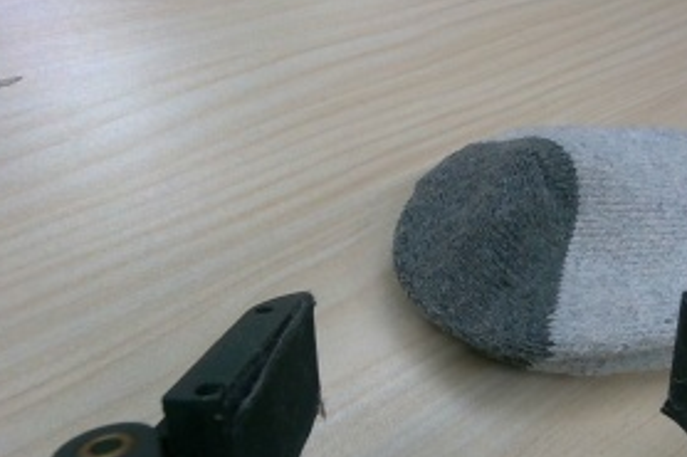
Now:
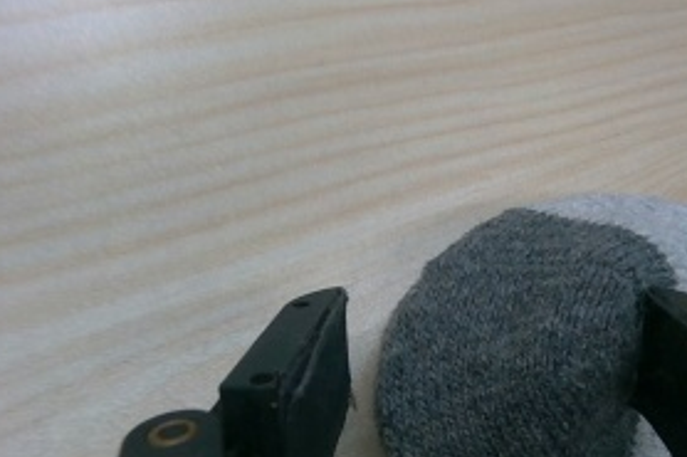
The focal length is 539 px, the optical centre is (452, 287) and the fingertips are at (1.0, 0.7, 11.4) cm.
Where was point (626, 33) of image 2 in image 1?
[544, 36]
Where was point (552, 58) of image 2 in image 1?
[487, 64]
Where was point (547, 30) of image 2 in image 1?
[481, 47]
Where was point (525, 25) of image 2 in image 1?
[464, 47]
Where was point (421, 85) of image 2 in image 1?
[392, 100]
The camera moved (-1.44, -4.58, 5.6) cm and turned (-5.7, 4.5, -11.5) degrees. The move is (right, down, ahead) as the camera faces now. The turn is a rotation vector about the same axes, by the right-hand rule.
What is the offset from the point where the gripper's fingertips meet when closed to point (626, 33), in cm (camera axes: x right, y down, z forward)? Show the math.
In image 1: (544, 36)
Lens distortion: small
Corrected for the turn = (544, 36) rotated by (5.7, -4.5, 11.5) degrees = (560, -8)
Disparity in x = 560 - 626 = -66 px
Pixels from centre = 560 - 452 = 108 px
Depth = (focal length * move right - pixels from centre * move ahead) / disparity = (539 * (-1.44) - 108 * 5.6) / (-66) = (-776.16 - 604.8) / (-66) = -1380.96 / (-66) = 20.9 cm
Right of the camera = (x - centre x) * depth / focal length = (626 - 452) * 20.9 / 539 = 6.7 cm
Down from the camera = (y - centre y) * depth / focal length = (33 - 287) * 20.9 / 539 = -9.8 cm
Offset = (right, down, depth) - fingertips = (6.7, -9.8, 20.9) - (1.0, 0.7, 11.4) = (5.7, -10.5, 9.5) cm
Is that point where the fingertips would close? no
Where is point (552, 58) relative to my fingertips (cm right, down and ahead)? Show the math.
In image 1: (487, 64)
Lens distortion: small
Corrected for the turn = (487, 64) rotated by (5.7, -4.5, 11.5) degrees = (497, 8)
Disparity in x = 497 - 552 = -55 px
Pixels from centre = 497 - 452 = 45 px
Depth = (focal length * move right - pixels from centre * move ahead) / disparity = (539 * (-1.44) - 45 * 5.6) / (-55) = (-776.16 - 252) / (-55) = -1028.16 / (-55) = 18.7 cm
Right of the camera = (x - centre x) * depth / focal length = (552 - 452) * 18.7 / 539 = 3.5 cm
Down from the camera = (y - centre y) * depth / focal length = (58 - 287) * 18.7 / 539 = -7.9 cm
Offset = (right, down, depth) - fingertips = (3.5, -7.9, 18.7) - (1.0, 0.7, 11.4) = (2.5, -8.6, 7.3) cm
Is that point where the fingertips would close? no
